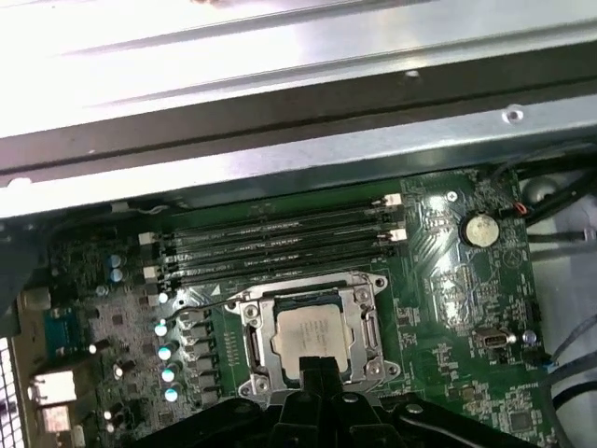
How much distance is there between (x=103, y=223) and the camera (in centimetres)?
22.6

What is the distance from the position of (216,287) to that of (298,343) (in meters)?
0.062

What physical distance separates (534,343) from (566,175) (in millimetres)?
112

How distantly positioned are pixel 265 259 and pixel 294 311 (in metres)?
0.036

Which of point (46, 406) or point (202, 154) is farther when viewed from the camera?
point (46, 406)

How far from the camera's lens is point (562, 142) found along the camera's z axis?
193 mm

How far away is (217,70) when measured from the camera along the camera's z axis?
0.254 m

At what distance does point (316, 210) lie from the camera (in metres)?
0.231

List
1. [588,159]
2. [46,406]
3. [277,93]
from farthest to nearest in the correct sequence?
[588,159] → [46,406] → [277,93]

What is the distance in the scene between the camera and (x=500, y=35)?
0.249 meters

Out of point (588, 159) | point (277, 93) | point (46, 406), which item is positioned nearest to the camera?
point (277, 93)

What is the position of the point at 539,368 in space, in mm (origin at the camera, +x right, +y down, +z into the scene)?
(152, 88, 229)

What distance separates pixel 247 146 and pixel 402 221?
0.157 meters

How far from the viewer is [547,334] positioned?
0.242 metres

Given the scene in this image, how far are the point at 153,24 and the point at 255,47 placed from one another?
73mm

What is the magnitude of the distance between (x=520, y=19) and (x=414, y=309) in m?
0.209

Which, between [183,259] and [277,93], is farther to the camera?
[183,259]

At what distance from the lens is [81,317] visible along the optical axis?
0.775 ft

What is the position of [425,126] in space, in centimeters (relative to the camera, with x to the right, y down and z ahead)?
(2.9, -2.3, 8.2)

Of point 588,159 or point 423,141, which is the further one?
point 588,159

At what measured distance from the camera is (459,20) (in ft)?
0.820

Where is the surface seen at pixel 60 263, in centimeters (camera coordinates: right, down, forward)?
(-15.1, 2.3, 23.4)

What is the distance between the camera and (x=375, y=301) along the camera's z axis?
0.231 metres
